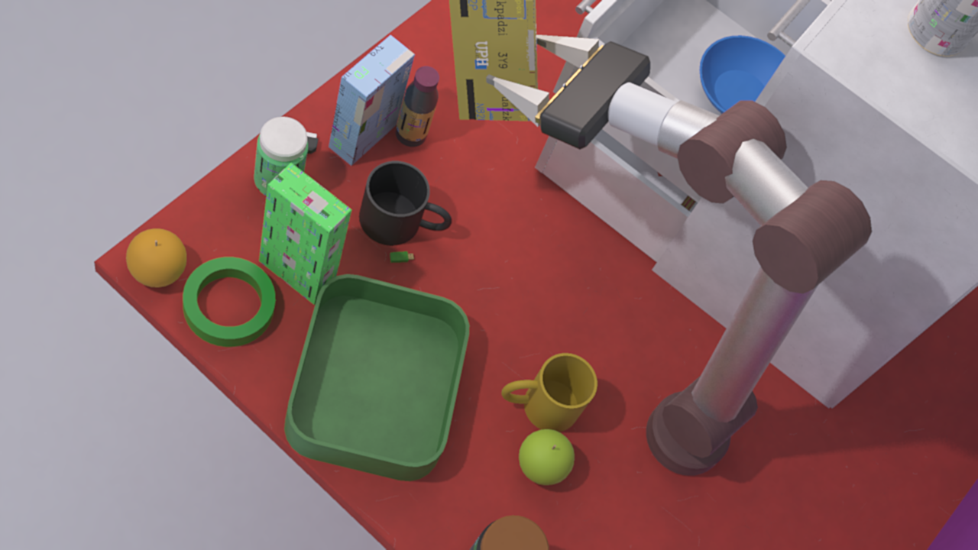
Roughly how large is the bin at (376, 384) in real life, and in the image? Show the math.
Physical size ≈ 22.7 cm
Edges: (355, 469), (401, 287)
Size in pixels = sqrt((401 - 355)^2 + (469 - 287)^2) = 188 px
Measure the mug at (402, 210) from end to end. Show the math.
Physical size ≈ 9.9 cm
Edges: (386, 162), (411, 238)
Size in pixels = sqrt((411 - 386)^2 + (238 - 162)^2) = 80 px
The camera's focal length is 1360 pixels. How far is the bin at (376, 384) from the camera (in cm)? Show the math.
Distance = focal length * physical size / size in pixels = 1360 * 22.7 / 188 = 164.2 cm
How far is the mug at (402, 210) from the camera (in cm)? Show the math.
Distance = focal length * physical size / size in pixels = 1360 * 9.9 / 80 = 168.3 cm
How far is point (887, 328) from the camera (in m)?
1.54
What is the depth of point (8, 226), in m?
2.42
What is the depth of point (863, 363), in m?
1.62
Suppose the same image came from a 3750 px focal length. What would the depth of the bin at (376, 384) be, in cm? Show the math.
Distance = focal length * physical size / size in pixels = 3750 * 22.7 / 188 = 452.8 cm
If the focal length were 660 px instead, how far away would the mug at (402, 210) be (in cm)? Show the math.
Distance = focal length * physical size / size in pixels = 660 * 9.9 / 80 = 81.7 cm
